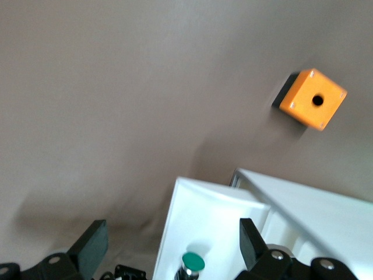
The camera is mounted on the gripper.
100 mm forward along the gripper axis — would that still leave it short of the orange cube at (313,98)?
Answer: Yep
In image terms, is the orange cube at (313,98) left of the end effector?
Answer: Nope
